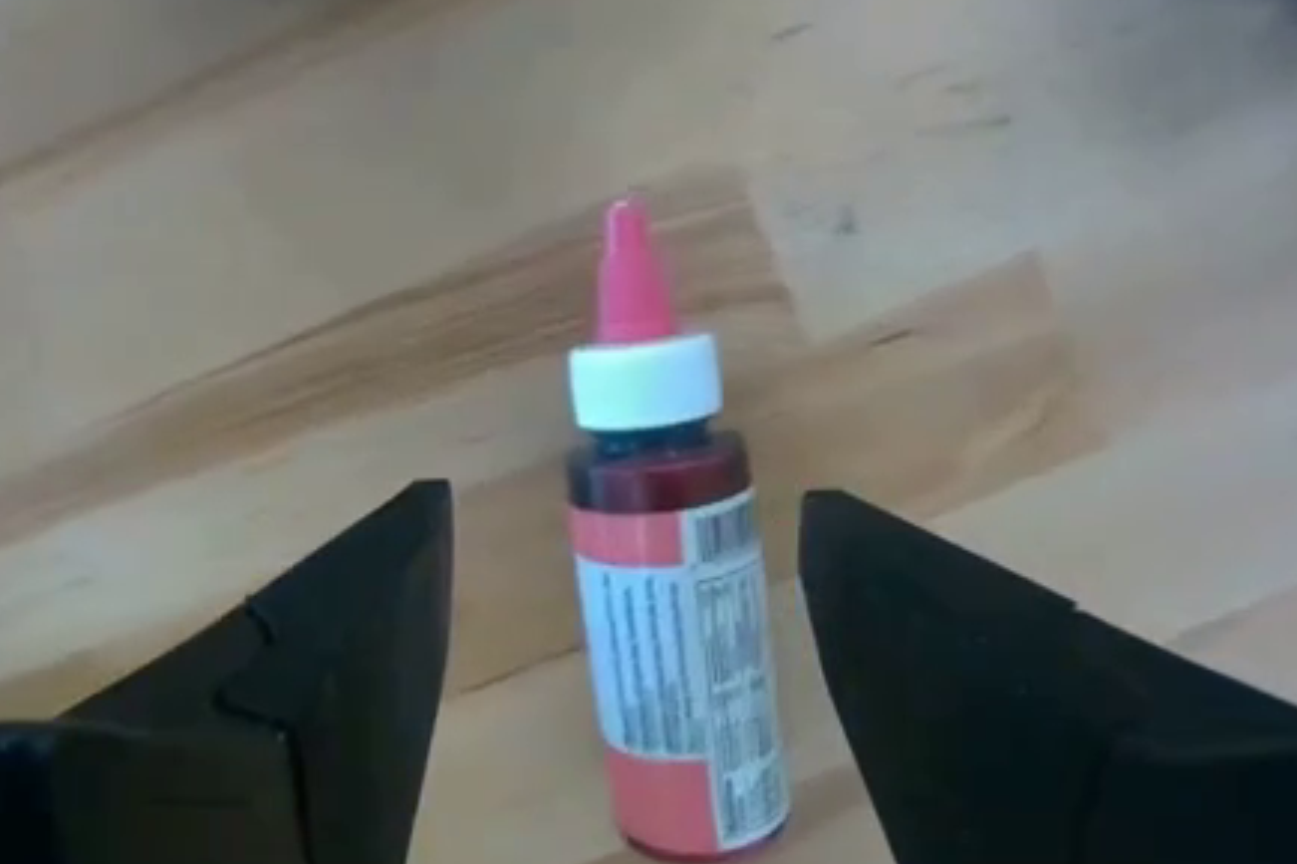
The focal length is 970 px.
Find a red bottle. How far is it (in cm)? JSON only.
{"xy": [667, 632], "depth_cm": 17.2}
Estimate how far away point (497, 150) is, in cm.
19.5
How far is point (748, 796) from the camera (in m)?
0.176
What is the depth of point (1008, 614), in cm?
7.4
